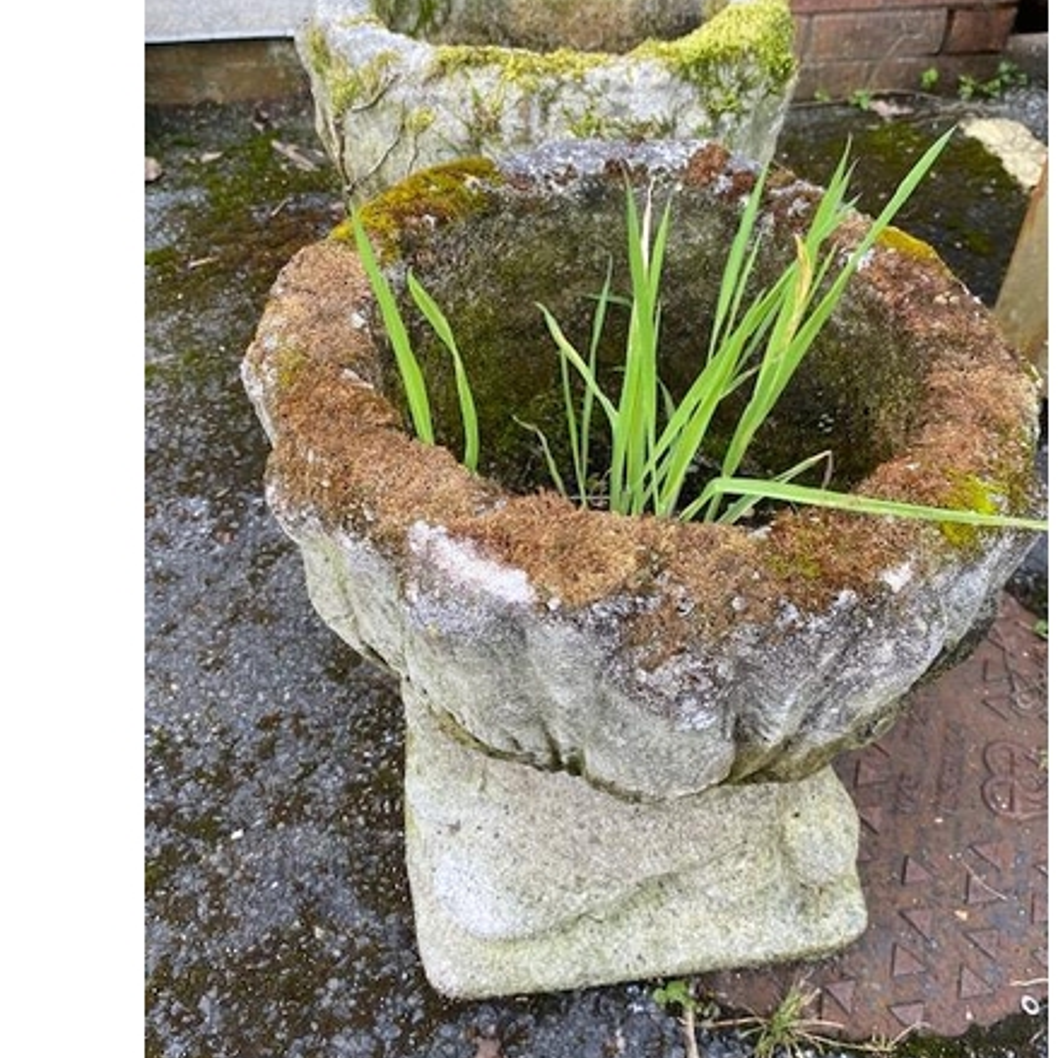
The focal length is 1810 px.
distance the planter rim at (x=620, y=545) and the green grass plant at (x=729, y=369)
In centimetres, please.
Answer: 13
distance the concrete pedestal base at (x=613, y=873) and the spot at (x=704, y=620)
In centimetres, please.
Answer: 32
distance the spot at (x=384, y=102) and the spot at (x=488, y=10)
In centimetres, please.
Answer: 29
What's the depth of the concrete pedestal base in this frame, in centimetres?
Answer: 115
Give me the depth of the planter rim at (x=620, y=545). In centimetres, please.
Answer: 90
The spot at (x=622, y=736) or the spot at (x=488, y=10): which one is farther away from the camera?
Answer: spot at (x=488, y=10)
